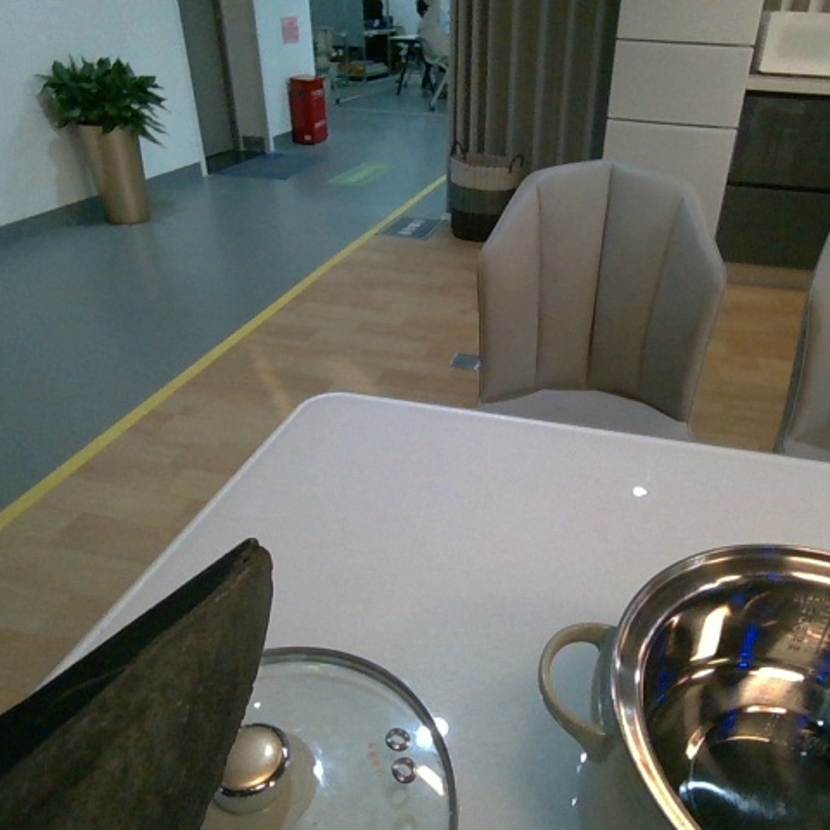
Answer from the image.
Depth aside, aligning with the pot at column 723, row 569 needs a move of 13 centimetres right and 22 centimetres down.
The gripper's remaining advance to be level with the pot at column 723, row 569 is 24 centimetres.
